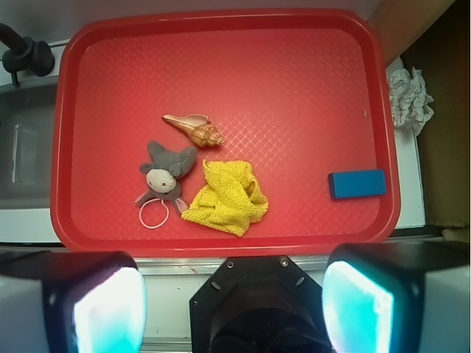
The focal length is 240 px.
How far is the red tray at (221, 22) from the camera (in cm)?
28.3
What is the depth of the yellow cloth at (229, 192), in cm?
26.7
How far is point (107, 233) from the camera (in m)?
0.28
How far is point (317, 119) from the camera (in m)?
0.28
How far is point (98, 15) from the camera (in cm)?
28.3
